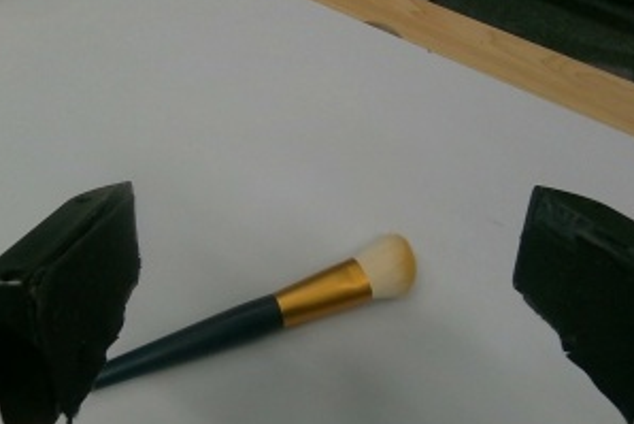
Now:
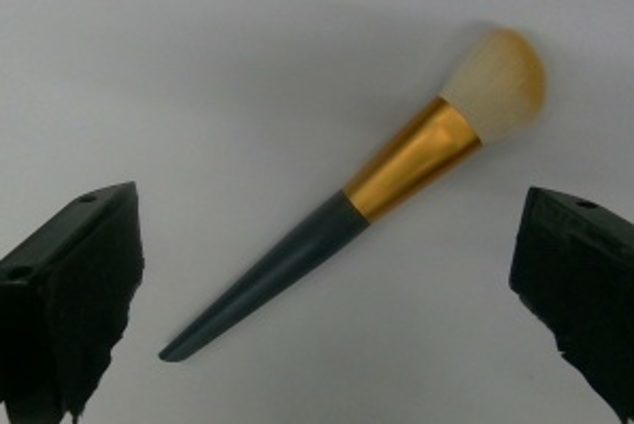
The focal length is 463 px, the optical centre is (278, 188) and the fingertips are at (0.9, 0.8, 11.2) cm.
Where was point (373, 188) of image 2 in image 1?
[295, 296]
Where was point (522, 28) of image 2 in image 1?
[404, 235]
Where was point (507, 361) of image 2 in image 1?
out of view
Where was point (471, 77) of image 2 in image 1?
[372, 251]
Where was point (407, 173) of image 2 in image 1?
[320, 294]
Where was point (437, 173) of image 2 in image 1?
[339, 303]
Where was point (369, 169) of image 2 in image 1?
[294, 286]
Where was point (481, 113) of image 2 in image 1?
[374, 272]
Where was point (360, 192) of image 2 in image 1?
[286, 297]
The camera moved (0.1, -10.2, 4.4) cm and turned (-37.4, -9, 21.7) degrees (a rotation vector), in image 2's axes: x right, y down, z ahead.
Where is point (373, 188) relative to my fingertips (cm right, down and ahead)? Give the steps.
In image 1: (295, 296)
Lens distortion: small
Without the rotation = (295, 296) rotated by (37.4, 9, -21.7) degrees = (354, -46)
Shift in y = -46 - 188 = -234 px
Pixels from centre = -46 - 188 = -234 px
Depth = (focal length * move down - pixels from centre * move ahead) / shift = (463 * (-10.2) - (-234) * 4.4) / (-234) = (-4722.6 - (-1029.6)) / (-234) = -3693 / (-234) = 15.8 cm
Right of the camera = (x - centre x) * depth / focal length = (373 - 278) * 15.8 / 463 = 3.2 cm
Down from the camera = (y - centre y) * depth / focal length = (188 - 188) * 15.8 / 463 = 0.0 cm
From the fingertips = (right, down, depth) - fingertips = (3.2, 0.0, 15.8) - (0.9, 0.8, 11.2) = (2.3, -0.8, 4.6) cm
Would closing now pinch that exact spot? no
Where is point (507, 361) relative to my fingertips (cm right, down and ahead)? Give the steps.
In image 1: out of view, so can't triangulate
Depth ~ 16.5 cm
Right of the camera = (x - centre x) * depth / focal length = (507 - 278) * 16.5 / 463 = 8.2 cm
Down from the camera = (y - centre y) * depth / focal length = (361 - 188) * 16.5 / 463 = 6.2 cm
From the fingertips = (right, down, depth) - fingertips = (8.2, 6.2, 16.5) - (0.9, 0.8, 11.2) = (7.3, 5.4, 5.3) cm
Would closing now pinch that exact spot? no
